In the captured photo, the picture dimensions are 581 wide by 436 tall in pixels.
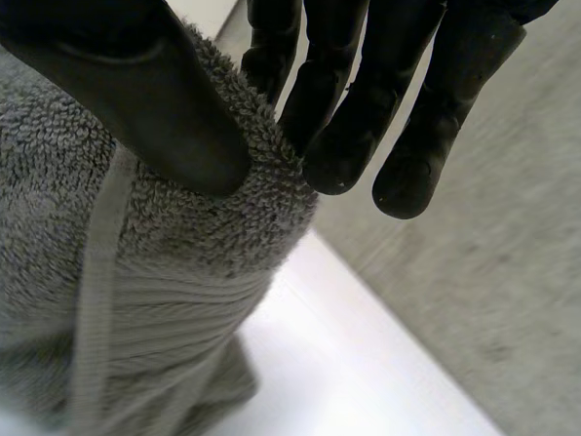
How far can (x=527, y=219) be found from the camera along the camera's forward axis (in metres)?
0.497

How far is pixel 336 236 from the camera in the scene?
643 mm

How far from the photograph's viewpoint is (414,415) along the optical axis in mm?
403

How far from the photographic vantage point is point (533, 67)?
0.508m

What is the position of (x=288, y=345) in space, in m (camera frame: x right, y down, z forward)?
(-0.002, 0.121, 0.364)

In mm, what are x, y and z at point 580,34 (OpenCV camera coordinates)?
(361, -228, 484)

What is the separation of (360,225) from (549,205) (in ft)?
0.837

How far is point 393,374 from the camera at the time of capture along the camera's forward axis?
44.3 centimetres

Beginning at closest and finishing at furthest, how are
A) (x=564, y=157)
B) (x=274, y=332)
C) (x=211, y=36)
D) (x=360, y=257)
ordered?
(x=274, y=332), (x=564, y=157), (x=360, y=257), (x=211, y=36)

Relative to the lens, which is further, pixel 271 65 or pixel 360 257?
pixel 360 257

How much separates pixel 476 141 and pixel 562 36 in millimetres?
159

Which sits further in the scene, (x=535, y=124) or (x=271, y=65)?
(x=535, y=124)

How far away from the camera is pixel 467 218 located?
0.537 m

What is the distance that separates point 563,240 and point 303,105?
0.480m

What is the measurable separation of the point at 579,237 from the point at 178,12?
29.85 inches

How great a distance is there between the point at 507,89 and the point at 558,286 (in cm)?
26.5

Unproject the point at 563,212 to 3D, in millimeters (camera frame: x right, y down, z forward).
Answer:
(338, -7, 478)

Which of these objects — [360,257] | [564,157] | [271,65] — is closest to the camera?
[271,65]

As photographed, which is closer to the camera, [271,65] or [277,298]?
[271,65]

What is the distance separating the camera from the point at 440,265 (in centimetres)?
55.1

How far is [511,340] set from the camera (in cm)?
49.7

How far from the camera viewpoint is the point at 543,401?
0.473 metres

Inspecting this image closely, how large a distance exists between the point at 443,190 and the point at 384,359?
25.4 cm
